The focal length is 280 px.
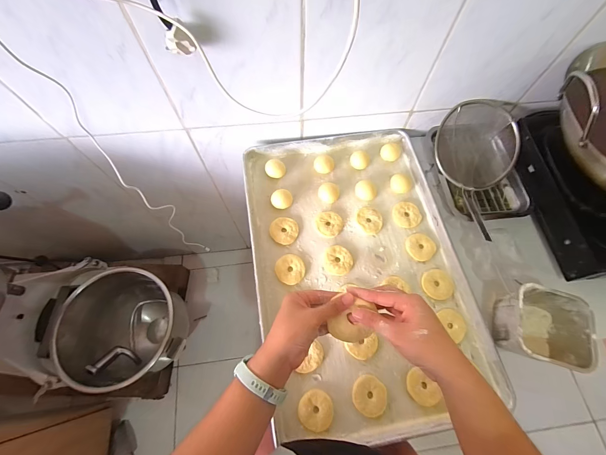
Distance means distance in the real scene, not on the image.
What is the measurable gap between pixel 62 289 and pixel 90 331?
0.614ft

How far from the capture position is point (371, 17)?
437 mm

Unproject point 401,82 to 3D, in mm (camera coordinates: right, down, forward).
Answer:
(198, -291, 562)

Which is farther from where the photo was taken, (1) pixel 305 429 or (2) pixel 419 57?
(2) pixel 419 57

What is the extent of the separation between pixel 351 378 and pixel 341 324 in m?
0.197

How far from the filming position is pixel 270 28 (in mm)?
434

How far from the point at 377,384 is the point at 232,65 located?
1.961ft

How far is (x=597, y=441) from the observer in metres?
1.045

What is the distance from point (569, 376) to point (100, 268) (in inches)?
72.32

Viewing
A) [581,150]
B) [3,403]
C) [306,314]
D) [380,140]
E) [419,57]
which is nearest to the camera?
[306,314]

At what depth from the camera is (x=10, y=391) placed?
1.054 m

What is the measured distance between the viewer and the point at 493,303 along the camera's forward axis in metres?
0.546

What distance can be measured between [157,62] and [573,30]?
72.7cm

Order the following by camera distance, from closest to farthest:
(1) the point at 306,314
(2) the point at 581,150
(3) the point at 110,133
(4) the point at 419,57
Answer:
(1) the point at 306,314 < (2) the point at 581,150 < (4) the point at 419,57 < (3) the point at 110,133

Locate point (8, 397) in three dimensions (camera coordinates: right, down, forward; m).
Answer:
(-1.115, 0.640, 1.057)

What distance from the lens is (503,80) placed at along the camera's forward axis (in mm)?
587

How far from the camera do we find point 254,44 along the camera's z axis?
1.492 ft

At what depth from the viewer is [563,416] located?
3.777 feet

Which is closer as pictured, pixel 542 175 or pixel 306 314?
pixel 306 314

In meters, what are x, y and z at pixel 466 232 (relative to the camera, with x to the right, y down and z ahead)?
(0.345, 0.011, 0.591)

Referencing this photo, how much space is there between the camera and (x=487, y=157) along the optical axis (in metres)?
0.667

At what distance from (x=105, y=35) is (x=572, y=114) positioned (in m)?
0.740

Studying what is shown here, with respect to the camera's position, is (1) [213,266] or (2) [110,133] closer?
(2) [110,133]
